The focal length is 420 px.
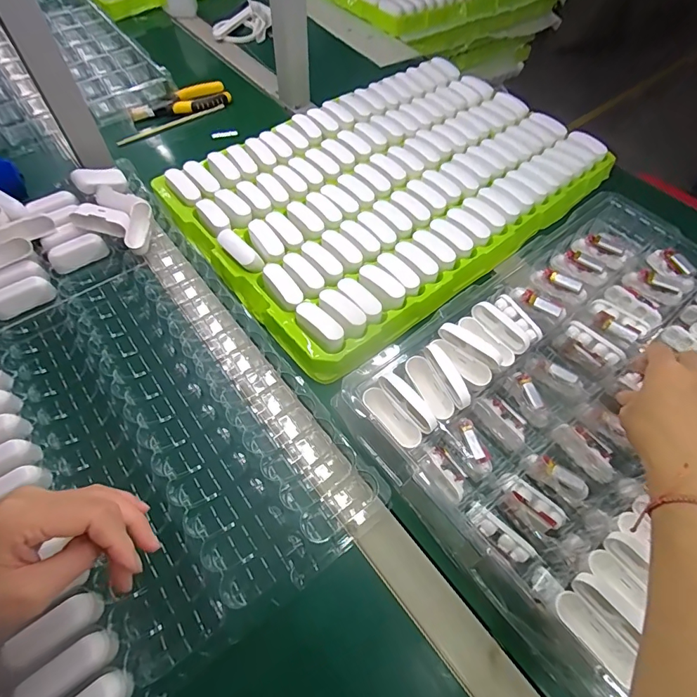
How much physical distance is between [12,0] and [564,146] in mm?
977

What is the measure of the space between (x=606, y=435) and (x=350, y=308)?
294 millimetres

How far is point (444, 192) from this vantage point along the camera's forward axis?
567 mm

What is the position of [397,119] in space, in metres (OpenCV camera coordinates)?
(0.077, -0.360, 0.657)

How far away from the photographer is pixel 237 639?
0.326m

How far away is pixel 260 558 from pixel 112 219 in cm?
42.5

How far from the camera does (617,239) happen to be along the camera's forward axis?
1.761 ft

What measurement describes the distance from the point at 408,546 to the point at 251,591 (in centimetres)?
13.8

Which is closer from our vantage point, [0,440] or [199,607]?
[199,607]

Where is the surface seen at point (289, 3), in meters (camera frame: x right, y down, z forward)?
(-0.084, -0.497, 0.600)

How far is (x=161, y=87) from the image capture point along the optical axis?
688 mm

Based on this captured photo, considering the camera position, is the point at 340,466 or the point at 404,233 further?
the point at 404,233

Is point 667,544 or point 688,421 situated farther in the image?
point 688,421

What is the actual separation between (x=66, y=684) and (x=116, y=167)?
56.9 cm

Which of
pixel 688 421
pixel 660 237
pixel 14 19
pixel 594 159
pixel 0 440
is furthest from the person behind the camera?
pixel 14 19

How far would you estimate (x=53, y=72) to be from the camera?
0.922 meters

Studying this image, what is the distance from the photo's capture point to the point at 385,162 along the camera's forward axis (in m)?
0.599

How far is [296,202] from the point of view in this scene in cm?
55.9

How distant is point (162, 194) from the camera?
554mm

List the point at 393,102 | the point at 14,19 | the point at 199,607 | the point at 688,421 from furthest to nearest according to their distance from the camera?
the point at 14,19 → the point at 393,102 → the point at 199,607 → the point at 688,421

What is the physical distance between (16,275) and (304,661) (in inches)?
20.52

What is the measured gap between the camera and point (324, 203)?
0.560 meters

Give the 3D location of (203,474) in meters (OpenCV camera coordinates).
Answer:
(-0.135, 0.118, 0.389)
